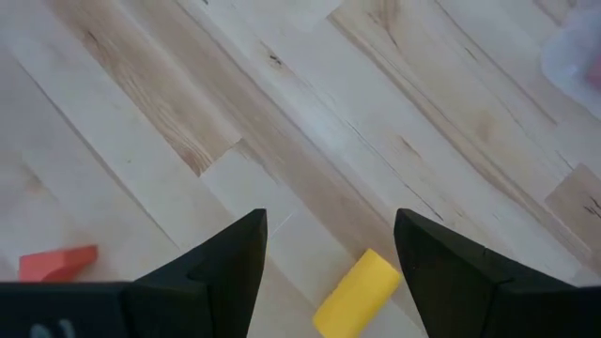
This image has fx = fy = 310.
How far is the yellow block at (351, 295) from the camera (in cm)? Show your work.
True size ≈ 2.9 cm
Edge pixels: (338, 284), (374, 315)
Size in pixels = √((374 − 338)² + (315 − 284)²) = 48 px
Distance from the camera = focal length × true size ÷ size in pixels = 310 × 2.9 ÷ 48 = 18.7 cm
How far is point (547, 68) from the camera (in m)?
0.23
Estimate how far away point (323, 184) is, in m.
0.23
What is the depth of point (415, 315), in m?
0.21
